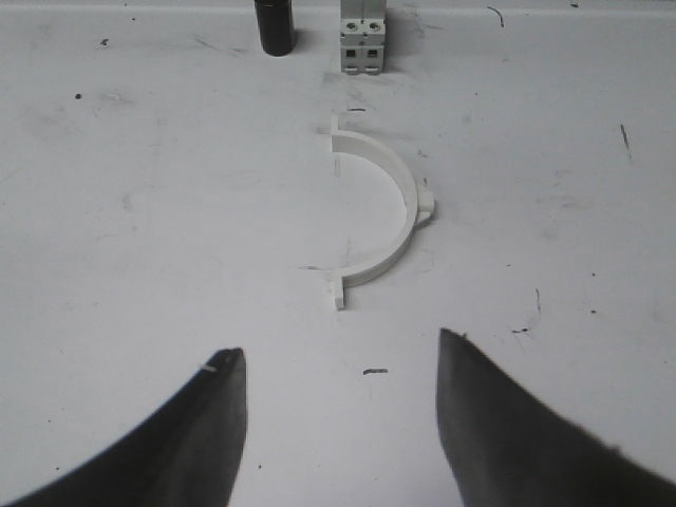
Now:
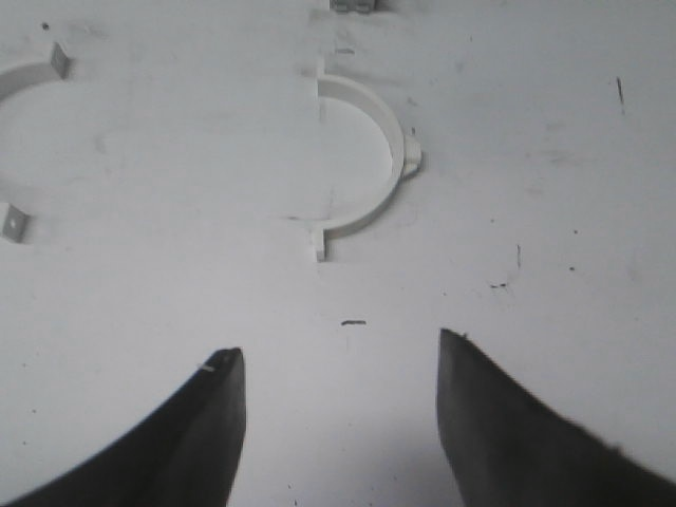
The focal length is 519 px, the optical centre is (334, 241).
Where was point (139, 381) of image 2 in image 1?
hidden
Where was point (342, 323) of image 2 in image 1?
[364, 372]
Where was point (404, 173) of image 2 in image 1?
[418, 221]
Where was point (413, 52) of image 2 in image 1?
[422, 108]
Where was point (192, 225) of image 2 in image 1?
[214, 277]
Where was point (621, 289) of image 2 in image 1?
[644, 331]
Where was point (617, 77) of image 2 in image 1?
[621, 124]
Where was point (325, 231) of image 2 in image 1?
[344, 279]
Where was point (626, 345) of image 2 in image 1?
[654, 389]
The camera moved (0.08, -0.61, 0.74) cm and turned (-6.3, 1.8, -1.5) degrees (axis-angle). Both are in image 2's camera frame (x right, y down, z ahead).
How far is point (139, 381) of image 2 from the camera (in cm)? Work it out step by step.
Match in image 1: hidden, so can't triangulate
Depth ≈ 31.6 cm
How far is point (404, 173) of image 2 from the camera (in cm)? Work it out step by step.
Match in image 1: (418, 221)
Lens distortion: small
Without the rotation = (418, 221) rotated by (6.3, -1.8, 1.5) degrees = (403, 166)
Parallax in y = 166 − 173 = -7 px, too small to triangulate
Depth ≈ 36.3 cm
